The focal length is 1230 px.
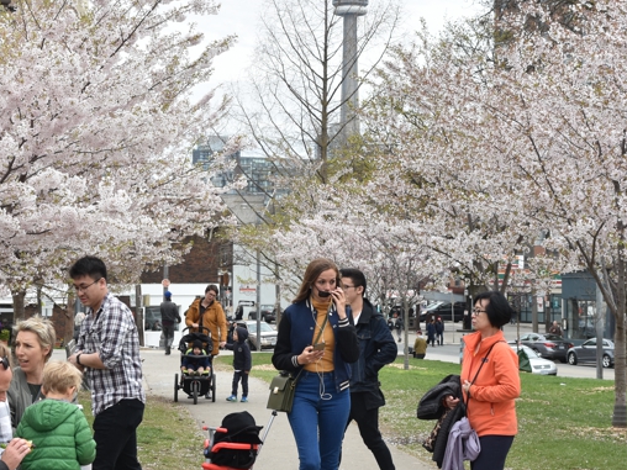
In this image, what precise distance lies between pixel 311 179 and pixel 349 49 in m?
4.56

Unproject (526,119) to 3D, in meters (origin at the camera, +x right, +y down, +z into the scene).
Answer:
(3.04, -1.66, 17.75)

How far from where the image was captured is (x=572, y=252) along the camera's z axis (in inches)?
715

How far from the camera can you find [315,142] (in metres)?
37.8

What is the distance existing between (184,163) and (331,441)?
38.0 feet

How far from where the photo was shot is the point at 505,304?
781 cm

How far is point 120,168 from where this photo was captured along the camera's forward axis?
1640cm

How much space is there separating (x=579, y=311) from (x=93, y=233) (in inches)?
2320

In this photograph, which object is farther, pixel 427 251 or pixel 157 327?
pixel 157 327

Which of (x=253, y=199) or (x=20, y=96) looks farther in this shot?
(x=253, y=199)

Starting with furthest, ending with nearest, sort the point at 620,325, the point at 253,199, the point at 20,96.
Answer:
the point at 253,199, the point at 620,325, the point at 20,96

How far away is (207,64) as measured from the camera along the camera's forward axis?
62.3 ft

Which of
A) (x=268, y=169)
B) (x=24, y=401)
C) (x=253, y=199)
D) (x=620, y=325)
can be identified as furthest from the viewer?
(x=253, y=199)

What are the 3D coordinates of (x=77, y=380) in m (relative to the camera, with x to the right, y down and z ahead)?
(-1.30, 0.80, 6.71)

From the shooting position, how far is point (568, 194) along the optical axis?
1583 centimetres

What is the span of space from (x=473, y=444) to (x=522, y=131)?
1075cm

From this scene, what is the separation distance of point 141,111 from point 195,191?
19.5 feet

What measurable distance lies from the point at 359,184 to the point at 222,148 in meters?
11.7

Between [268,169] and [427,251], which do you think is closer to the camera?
[427,251]

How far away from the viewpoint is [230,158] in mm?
26197

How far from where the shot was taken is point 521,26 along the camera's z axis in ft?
81.8

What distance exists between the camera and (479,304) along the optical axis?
7878 mm

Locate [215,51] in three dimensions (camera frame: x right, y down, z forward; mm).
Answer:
(-1521, -2854, 18890)
